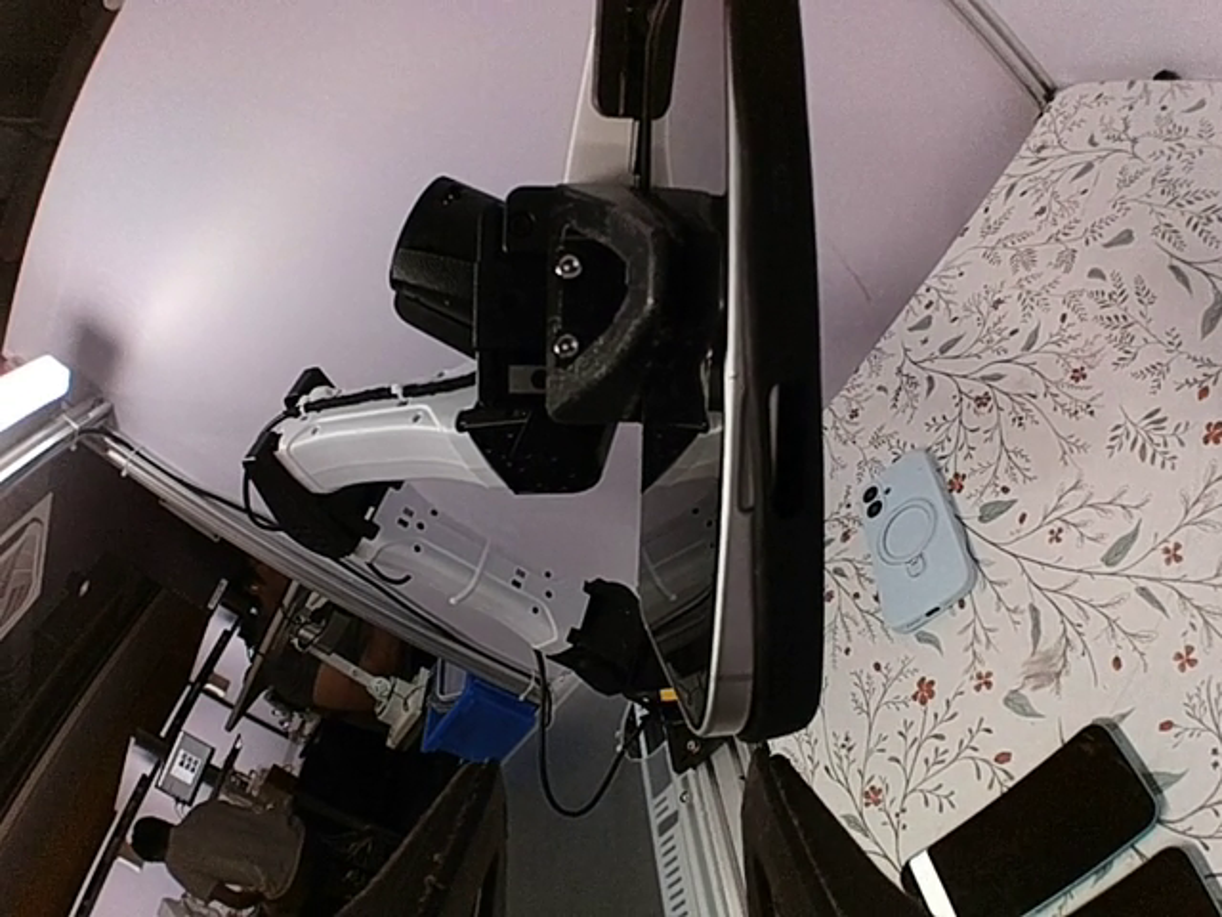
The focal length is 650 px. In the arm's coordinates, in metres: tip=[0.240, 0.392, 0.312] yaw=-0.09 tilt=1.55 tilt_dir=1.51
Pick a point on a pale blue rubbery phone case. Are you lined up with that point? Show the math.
Pale blue rubbery phone case: at (919, 543)
Going straight down, the gripper lands at: (1145, 914)
Gap right in the picture ≈ -0.003 m
Gap up in the picture ≈ 0.304 m
Picture right, in the arm's axes = (cos(yaw), sin(yaw)) = (cos(-0.09), sin(-0.09)) = (0.996, -0.090)
Picture up, in the arm's axes = (-sin(yaw), cos(yaw)) = (0.090, 0.996)
Move = gap right × picture right + gap up × picture up = -0.003 × (0.996, -0.090) + 0.304 × (0.090, 0.996) = (0.024, 0.303) m
New position = tip + move = (0.240, 0.392) + (0.024, 0.303) = (0.264, 0.695) m
Length of the move = √(0.024² + 0.303²) = 0.304 m
Lined up (within 0.02 m)? 0.304 ≥ 0.02, so no
